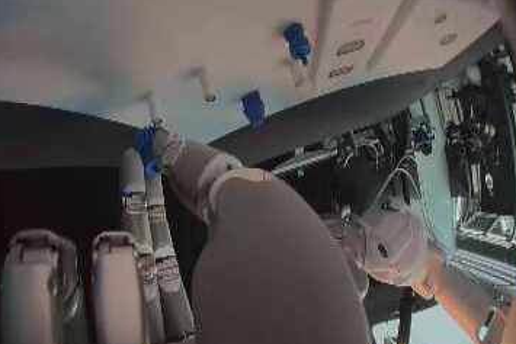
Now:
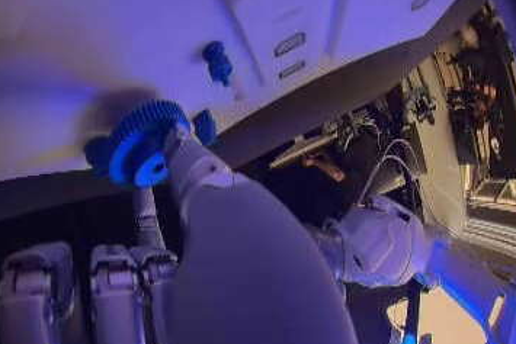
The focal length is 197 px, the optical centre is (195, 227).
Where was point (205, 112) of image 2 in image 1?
[256, 93]
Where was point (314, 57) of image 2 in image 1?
[360, 65]
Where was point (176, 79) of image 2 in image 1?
[256, 47]
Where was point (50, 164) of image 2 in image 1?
[96, 103]
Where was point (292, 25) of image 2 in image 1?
[359, 32]
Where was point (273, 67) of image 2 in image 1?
[330, 64]
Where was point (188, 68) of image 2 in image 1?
[269, 40]
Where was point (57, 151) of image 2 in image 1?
[112, 87]
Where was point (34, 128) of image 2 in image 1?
[107, 40]
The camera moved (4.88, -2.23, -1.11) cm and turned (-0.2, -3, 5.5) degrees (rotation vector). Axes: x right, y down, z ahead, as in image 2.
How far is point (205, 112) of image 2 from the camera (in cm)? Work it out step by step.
In image 1: (256, 93)
Lens distortion: too large to triangulate
Depth by eye ≈ 17.5 cm
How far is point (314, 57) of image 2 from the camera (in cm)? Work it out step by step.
In image 1: (360, 65)
Lens distortion: too large to triangulate
Depth by eye ≈ 12.7 cm
